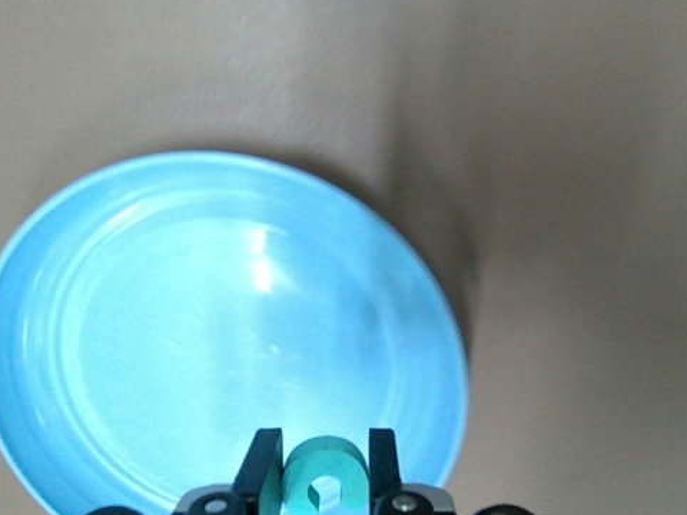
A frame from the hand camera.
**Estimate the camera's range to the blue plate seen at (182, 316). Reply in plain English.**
Depth: 231 millimetres.

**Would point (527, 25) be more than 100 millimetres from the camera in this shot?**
Yep

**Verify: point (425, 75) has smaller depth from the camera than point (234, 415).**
Yep

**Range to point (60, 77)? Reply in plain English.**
211 millimetres or so.

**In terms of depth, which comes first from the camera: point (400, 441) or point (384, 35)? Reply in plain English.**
I'd say point (384, 35).

